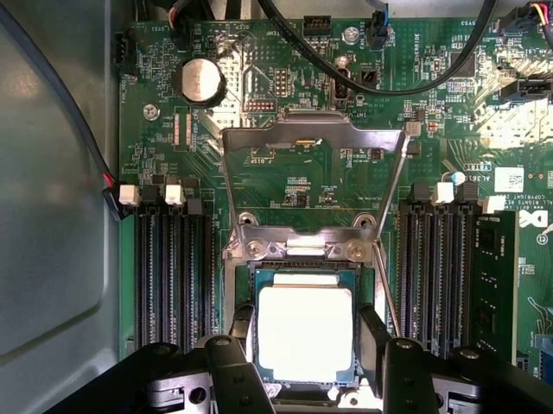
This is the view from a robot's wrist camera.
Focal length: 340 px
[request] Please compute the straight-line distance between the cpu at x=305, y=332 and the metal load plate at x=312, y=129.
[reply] The distance is about 95 mm.
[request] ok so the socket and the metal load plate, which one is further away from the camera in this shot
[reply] The socket is farther.
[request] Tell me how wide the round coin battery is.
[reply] roughly 23 mm
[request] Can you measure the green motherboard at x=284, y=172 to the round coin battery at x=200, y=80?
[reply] Straight line: 59 mm.
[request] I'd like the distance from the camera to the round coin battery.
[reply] Approximately 159 mm.
